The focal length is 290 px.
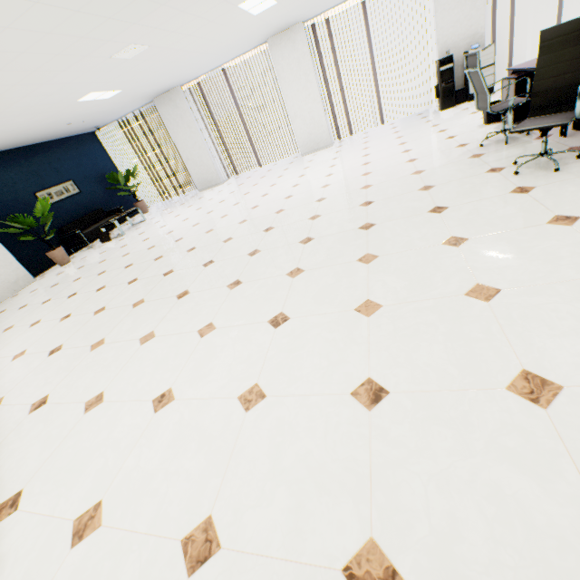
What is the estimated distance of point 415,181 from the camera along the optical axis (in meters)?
4.02

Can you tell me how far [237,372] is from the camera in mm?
2121

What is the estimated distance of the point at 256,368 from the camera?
209cm

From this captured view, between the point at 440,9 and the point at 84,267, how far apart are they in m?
10.2

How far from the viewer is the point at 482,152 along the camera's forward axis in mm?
4051

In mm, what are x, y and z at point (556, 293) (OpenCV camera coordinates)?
(1594, 19, 1732)

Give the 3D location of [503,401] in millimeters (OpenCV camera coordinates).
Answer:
(993, 516, 1349)

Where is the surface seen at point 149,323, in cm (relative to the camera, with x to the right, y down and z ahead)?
(-157, 38, 325)

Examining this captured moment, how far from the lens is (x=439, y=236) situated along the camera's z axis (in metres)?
2.69

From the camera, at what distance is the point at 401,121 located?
321 inches

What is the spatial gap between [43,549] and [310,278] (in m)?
2.49

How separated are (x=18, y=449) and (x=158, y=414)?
125 cm

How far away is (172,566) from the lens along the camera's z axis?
1.26m

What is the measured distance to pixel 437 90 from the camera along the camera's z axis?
7.34m

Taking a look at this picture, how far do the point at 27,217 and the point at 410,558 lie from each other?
9727 mm

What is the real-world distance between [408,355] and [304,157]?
847 centimetres

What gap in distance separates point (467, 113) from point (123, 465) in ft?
27.0

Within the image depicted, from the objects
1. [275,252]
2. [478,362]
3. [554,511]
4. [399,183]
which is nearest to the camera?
[554,511]

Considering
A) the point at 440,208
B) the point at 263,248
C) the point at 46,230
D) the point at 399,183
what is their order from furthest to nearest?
the point at 46,230 → the point at 399,183 → the point at 263,248 → the point at 440,208

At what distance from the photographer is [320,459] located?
1418 millimetres

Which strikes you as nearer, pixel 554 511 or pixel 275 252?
pixel 554 511

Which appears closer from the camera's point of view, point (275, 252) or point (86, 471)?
point (86, 471)

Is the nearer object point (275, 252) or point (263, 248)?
point (275, 252)
